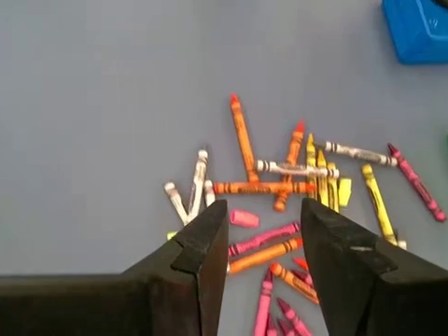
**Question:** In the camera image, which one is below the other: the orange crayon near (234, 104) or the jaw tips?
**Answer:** the jaw tips

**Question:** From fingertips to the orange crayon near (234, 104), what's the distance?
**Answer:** approx. 20.2 centimeters

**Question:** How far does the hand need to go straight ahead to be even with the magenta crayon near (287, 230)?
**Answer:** approx. 13.6 centimeters

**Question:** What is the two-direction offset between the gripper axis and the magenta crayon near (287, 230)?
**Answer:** 3.6 centimeters to the right, then 9.1 centimeters down

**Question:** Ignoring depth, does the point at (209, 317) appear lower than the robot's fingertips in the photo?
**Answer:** yes

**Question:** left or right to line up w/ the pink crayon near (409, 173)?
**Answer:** right

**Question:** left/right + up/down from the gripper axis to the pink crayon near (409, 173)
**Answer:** 16.5 centimeters to the right, then 5.7 centimeters down

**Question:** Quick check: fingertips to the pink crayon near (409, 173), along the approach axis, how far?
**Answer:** approx. 18.7 centimeters

